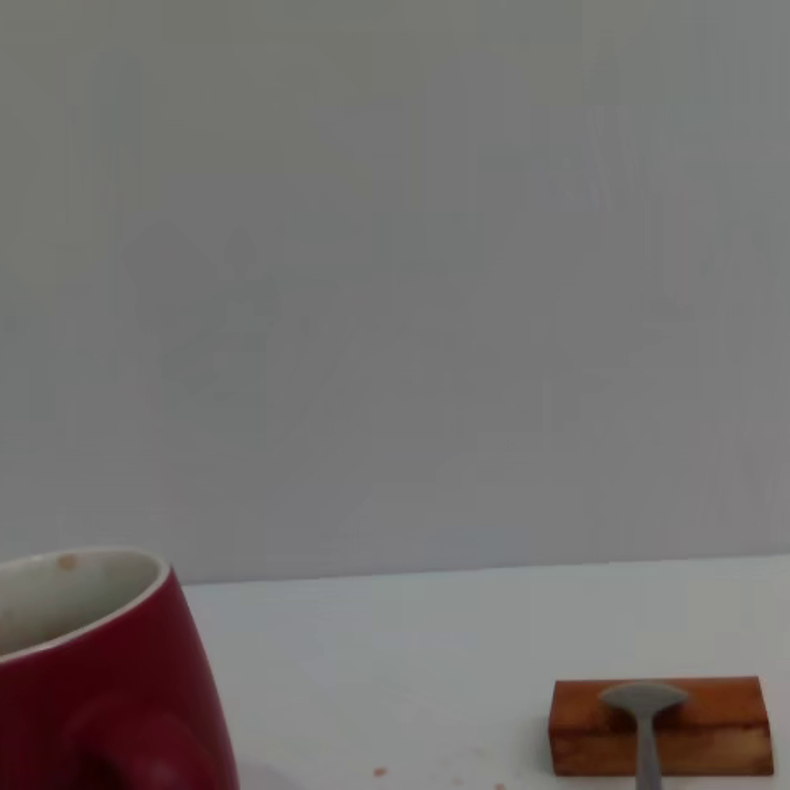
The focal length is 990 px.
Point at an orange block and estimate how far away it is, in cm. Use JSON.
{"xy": [660, 728], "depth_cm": 28.3}
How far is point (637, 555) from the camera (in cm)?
45.0
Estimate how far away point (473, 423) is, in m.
0.449
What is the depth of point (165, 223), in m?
0.454
